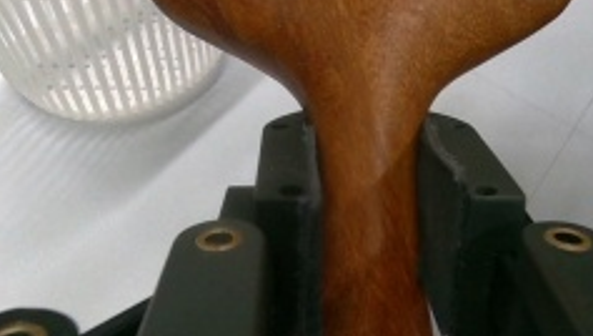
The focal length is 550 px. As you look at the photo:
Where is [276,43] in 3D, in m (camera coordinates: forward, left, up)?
(0.101, 0.003, 0.022)

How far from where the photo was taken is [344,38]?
98 mm

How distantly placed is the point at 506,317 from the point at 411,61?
0.048 metres

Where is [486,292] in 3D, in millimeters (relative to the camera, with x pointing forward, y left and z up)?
(83, -30, -20)

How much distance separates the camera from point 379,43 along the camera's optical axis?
98 millimetres

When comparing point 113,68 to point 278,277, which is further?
point 113,68

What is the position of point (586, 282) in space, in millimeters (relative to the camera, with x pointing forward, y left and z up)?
(67, -37, -15)

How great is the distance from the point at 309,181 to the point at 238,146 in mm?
206

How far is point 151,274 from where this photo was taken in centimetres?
24.1

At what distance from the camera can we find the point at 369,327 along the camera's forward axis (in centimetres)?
8.8

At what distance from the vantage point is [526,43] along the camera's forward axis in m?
0.363

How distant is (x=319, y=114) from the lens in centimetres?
10.2

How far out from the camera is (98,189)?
267mm

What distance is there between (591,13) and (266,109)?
0.849ft

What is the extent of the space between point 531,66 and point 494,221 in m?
0.305

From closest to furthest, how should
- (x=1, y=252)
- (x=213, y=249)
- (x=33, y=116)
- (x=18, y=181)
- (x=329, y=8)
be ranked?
1. (x=213, y=249)
2. (x=329, y=8)
3. (x=1, y=252)
4. (x=18, y=181)
5. (x=33, y=116)

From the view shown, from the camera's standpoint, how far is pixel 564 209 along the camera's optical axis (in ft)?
0.912

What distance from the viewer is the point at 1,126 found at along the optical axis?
28.7cm

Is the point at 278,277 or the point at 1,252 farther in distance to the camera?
the point at 1,252

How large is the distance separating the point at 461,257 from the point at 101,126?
0.815 ft

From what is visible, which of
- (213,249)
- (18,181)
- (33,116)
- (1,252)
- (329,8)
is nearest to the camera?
(213,249)

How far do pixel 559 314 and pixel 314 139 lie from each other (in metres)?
0.053

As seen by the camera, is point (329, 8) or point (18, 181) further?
point (18, 181)
